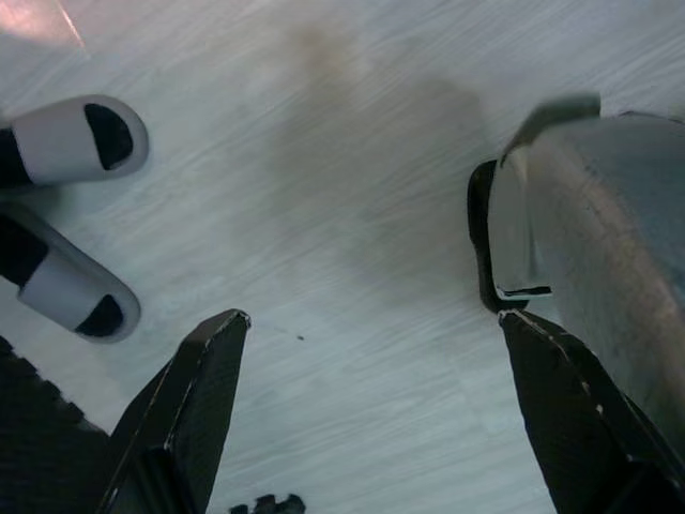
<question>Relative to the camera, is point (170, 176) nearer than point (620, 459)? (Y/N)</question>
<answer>N.</answer>
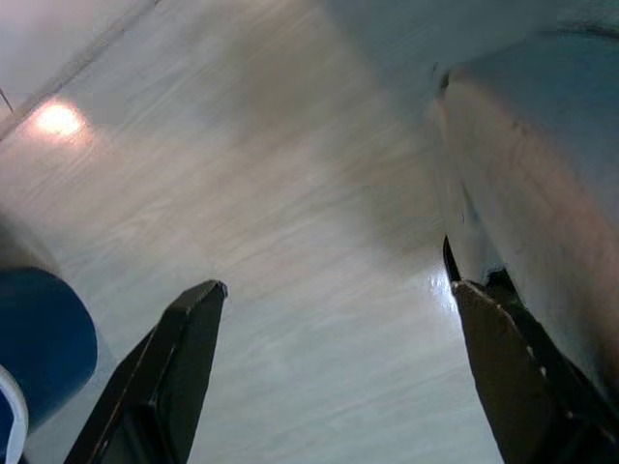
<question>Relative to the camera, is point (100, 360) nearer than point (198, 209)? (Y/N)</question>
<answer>N.</answer>
